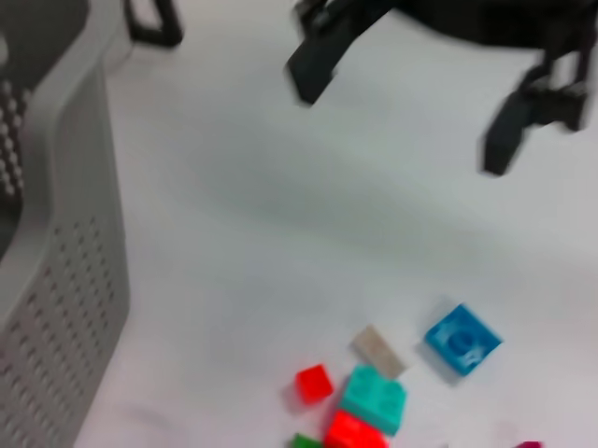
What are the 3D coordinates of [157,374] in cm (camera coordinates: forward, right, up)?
(30.4, -7.2, -7.8)

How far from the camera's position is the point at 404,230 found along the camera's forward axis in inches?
15.17

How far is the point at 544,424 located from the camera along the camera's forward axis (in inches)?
12.57

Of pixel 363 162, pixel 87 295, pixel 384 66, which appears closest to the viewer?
pixel 87 295

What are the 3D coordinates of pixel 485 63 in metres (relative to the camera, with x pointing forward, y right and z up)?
(0.512, 0.172, 0.146)

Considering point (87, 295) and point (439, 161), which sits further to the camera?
point (439, 161)

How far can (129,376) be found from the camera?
11.86 inches

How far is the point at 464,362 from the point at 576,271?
4.79 inches

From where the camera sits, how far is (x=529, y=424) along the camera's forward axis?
31.8cm

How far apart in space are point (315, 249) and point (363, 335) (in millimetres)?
66

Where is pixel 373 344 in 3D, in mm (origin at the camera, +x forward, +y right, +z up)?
(324, 46, -67)

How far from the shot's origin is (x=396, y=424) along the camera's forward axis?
28.4 cm

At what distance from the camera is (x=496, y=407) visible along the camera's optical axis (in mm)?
321

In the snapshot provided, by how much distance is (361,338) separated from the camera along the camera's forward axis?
0.329m

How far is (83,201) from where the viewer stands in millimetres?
201

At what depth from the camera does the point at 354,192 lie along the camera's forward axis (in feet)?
1.310

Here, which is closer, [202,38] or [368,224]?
[368,224]

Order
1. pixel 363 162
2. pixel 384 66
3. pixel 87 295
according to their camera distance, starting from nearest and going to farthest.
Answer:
pixel 87 295, pixel 363 162, pixel 384 66

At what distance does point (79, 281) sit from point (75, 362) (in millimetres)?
42

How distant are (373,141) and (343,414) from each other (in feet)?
0.714

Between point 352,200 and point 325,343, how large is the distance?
0.112 metres

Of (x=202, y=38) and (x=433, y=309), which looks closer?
(x=433, y=309)
